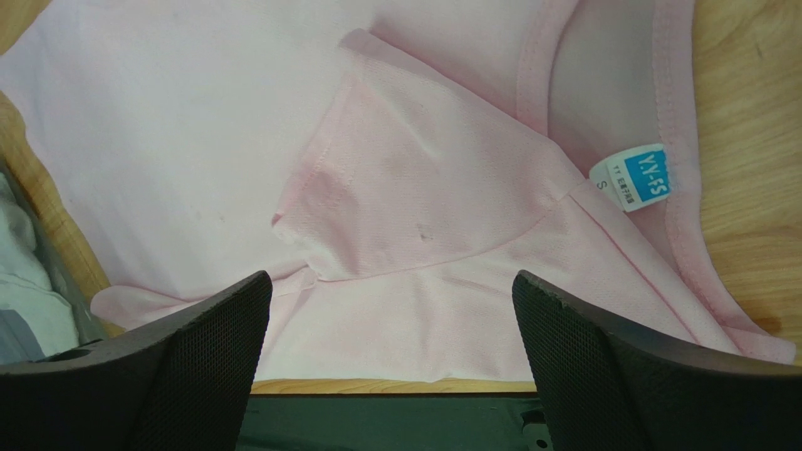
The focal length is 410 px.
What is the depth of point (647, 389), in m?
0.07
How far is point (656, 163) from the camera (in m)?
0.16
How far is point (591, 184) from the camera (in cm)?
18.0
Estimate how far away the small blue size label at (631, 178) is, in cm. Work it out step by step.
Actual size ≈ 2.6 cm
Edges: (623, 151), (640, 208)
Size in pixels = √((640 − 623)² + (208 − 151)²) = 59 px
Depth = focal length × actual size ÷ size in pixels = 410 × 2.6 ÷ 59 = 18.1 cm
